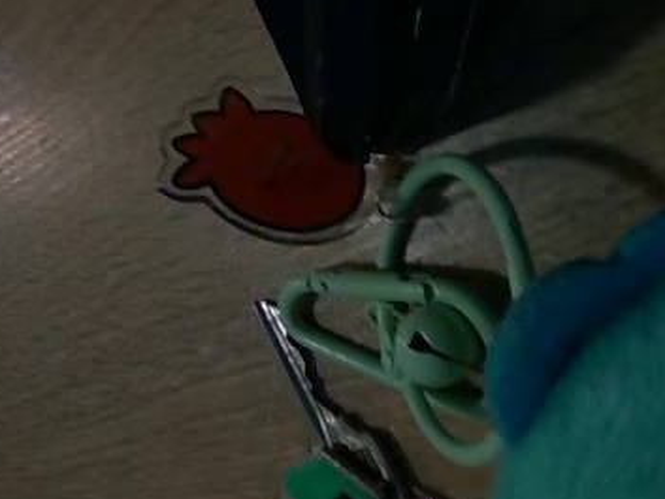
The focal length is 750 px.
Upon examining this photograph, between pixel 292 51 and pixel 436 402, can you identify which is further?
pixel 436 402

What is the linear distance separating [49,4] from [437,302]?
0.108 m

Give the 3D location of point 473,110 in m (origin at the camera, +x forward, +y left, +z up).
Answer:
(0.110, -0.020, 0.020)

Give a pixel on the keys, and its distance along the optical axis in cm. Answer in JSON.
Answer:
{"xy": [351, 481], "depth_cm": 13.1}

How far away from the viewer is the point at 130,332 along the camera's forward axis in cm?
16.4

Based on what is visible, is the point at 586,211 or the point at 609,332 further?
the point at 586,211

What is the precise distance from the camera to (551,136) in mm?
105

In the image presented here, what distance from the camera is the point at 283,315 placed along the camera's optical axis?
13.7 cm

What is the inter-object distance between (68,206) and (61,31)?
3.8 centimetres

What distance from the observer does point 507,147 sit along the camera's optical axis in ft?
0.357

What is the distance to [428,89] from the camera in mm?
86

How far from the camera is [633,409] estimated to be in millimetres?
67

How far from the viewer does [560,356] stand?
0.245 ft

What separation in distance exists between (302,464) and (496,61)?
0.078 meters

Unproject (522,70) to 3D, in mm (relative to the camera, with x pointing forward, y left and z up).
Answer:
(105, -26, 25)

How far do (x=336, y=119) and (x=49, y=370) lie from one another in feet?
0.414

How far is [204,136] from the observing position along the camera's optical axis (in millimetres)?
141

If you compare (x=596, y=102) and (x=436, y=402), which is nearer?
(x=596, y=102)
